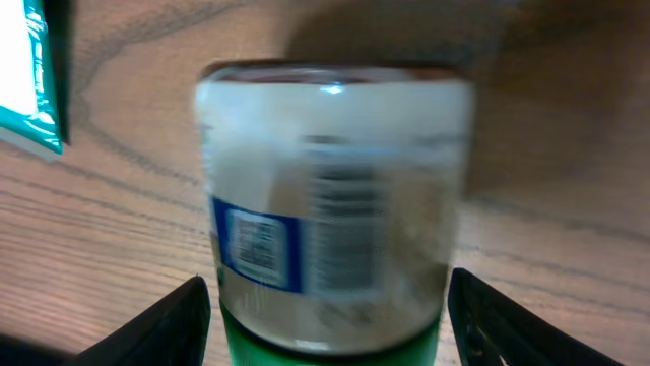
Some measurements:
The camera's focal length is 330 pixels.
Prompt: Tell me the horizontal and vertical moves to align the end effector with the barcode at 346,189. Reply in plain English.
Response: That's 0.5 cm to the right and 4.1 cm up.

